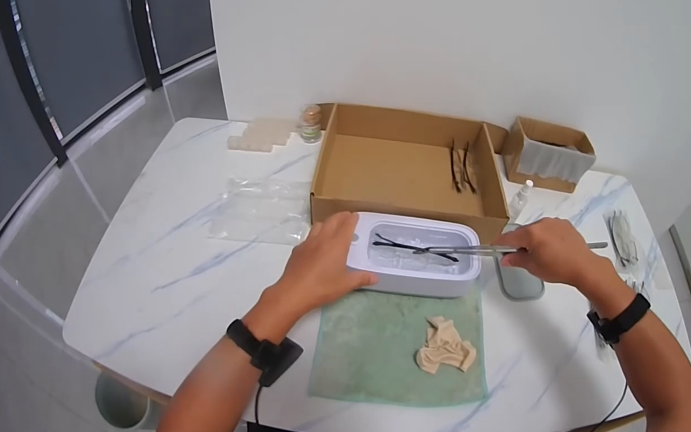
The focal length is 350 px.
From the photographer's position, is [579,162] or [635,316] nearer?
[635,316]

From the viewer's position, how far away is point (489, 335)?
48.0 centimetres

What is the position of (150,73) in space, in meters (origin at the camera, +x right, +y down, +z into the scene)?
(-1.534, -1.038, 2.188)

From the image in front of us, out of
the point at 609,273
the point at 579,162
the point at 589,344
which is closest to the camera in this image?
the point at 609,273

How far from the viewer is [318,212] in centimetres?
55.5

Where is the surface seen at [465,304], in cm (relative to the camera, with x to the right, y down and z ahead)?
(18.5, 14.3, 50.9)

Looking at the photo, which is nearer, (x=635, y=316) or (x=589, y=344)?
(x=635, y=316)

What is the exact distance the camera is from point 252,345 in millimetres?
358

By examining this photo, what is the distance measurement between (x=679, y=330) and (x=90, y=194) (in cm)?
248.4

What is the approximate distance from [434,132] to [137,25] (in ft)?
7.63

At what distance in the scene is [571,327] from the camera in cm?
47.8

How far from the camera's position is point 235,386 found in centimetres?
33.5

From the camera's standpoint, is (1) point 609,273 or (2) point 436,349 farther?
(2) point 436,349

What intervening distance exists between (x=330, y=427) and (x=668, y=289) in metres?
0.74

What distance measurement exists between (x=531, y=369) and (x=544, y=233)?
0.764 feet

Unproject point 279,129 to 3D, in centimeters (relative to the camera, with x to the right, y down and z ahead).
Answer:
(-15.1, -19.0, 75.1)

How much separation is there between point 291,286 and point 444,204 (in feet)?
1.16

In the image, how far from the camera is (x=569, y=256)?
1.128 ft

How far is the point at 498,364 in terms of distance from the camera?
448 mm

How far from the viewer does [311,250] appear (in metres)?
0.43

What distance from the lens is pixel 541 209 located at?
0.63 meters

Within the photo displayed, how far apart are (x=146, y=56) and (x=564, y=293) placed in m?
2.81

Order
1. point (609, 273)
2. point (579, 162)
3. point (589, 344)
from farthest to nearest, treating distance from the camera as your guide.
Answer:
point (579, 162), point (589, 344), point (609, 273)
